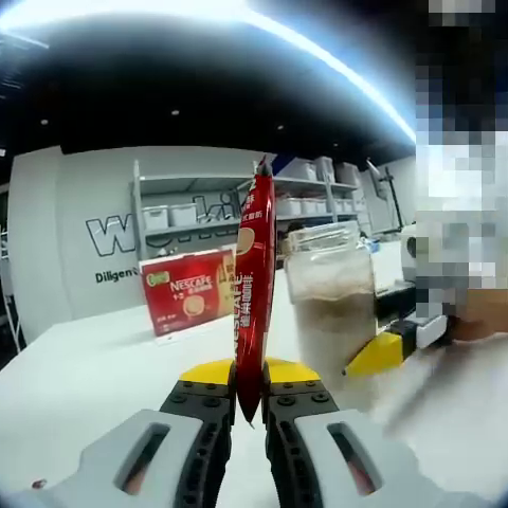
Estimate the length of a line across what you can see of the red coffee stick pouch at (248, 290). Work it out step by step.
True size ≈ 1.6 cm
Edges: (235, 289), (272, 292)
Apparent size = √((272 - 235)² + (292 - 289)²) = 37 px
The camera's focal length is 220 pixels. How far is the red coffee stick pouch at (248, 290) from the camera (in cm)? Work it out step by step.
Depth = focal length × true size / apparent size = 220 × 1.6 / 37 = 9.5 cm
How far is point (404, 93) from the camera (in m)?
1.943
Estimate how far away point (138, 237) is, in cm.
235.1
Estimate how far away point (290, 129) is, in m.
3.070
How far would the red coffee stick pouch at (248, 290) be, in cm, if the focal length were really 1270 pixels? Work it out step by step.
Depth = focal length × true size / apparent size = 1270 × 1.6 / 37 = 54.9 cm
